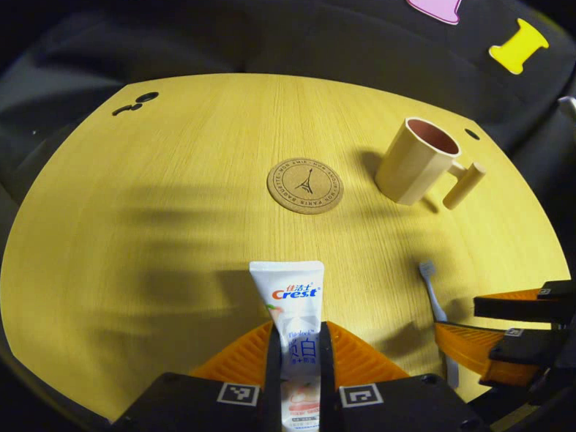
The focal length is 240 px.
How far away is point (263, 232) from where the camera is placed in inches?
9.03

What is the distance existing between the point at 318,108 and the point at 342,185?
22.8 centimetres

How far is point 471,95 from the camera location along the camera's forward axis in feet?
1.439

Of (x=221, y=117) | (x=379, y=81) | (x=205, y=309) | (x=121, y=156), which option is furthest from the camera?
(x=379, y=81)

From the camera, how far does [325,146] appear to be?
1.079 feet

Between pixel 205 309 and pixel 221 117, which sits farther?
pixel 221 117

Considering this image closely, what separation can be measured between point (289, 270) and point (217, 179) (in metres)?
0.191

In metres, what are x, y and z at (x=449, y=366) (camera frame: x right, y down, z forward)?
(0.169, 0.181, 0.154)

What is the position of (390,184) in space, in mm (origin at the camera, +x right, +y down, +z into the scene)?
(127, -45, 271)

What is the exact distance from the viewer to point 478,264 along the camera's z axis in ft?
0.780

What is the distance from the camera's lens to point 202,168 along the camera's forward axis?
26.7 cm

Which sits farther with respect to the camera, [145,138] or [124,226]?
[145,138]

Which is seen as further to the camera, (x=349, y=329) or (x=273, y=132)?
(x=273, y=132)

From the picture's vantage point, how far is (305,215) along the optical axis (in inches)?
9.84

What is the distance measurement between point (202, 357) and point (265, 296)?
11.3 cm

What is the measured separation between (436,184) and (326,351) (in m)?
0.339

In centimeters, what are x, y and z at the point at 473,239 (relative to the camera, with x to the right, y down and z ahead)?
(27.0, 3.5, 26.2)

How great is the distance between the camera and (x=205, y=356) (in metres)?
0.152

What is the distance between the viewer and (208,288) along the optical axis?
7.40 inches

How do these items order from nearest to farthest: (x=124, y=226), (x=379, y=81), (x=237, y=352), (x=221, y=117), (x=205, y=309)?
(x=237, y=352) → (x=205, y=309) → (x=124, y=226) → (x=221, y=117) → (x=379, y=81)

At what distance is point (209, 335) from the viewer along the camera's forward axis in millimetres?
163

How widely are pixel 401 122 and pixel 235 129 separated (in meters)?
0.354

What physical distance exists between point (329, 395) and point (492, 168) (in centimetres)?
66.8
